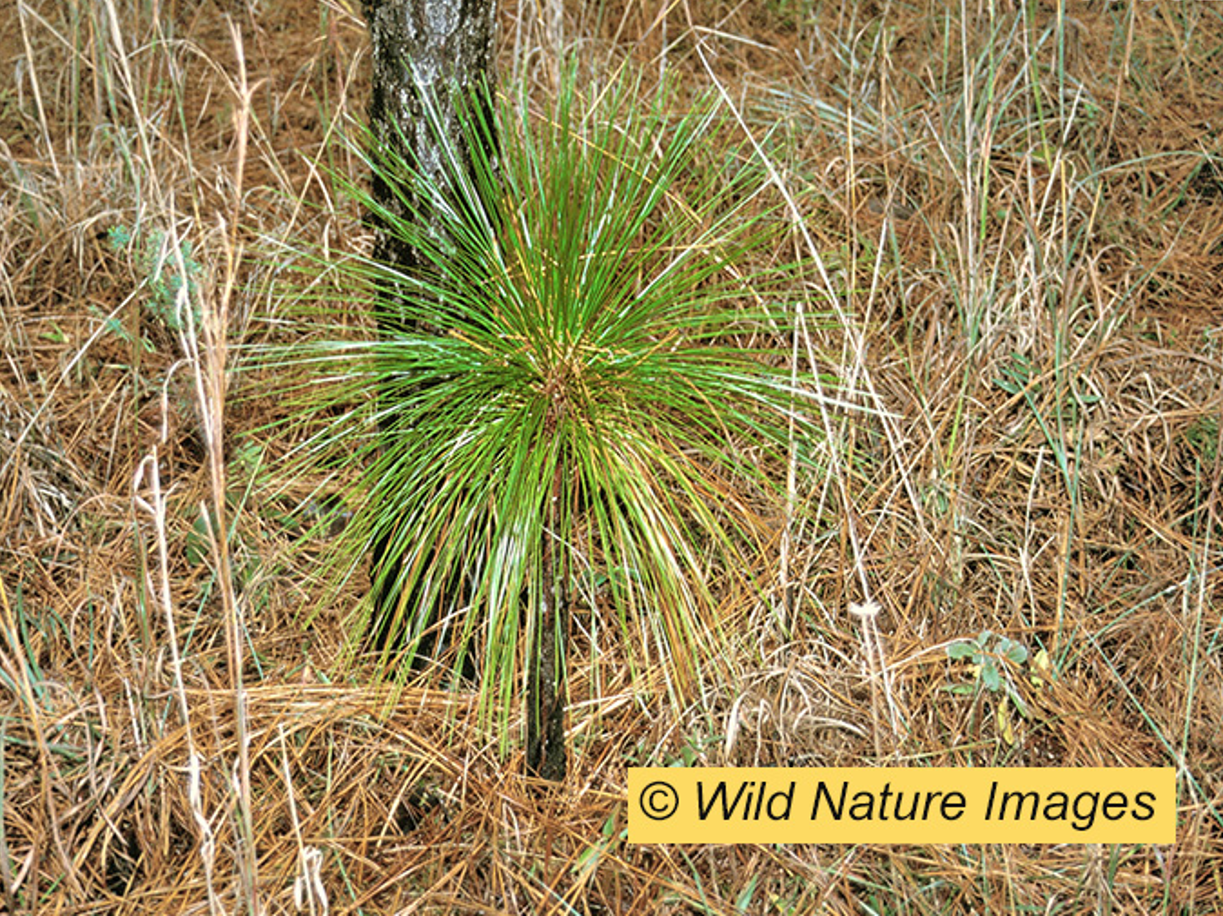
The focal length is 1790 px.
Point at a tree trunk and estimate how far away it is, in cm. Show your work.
Position in the image: (548, 644)
Edges: (545, 775), (559, 463)
Span in pixels = √((559 - 545)² + (775 - 463)²) = 312 px
Physical span ≈ 32.0 cm
Depth = focal length · physical span / span in pixels = 1790 · 32.0 / 312 = 183.6 cm
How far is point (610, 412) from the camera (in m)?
1.709
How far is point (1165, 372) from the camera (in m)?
2.301
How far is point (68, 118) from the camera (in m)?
2.700
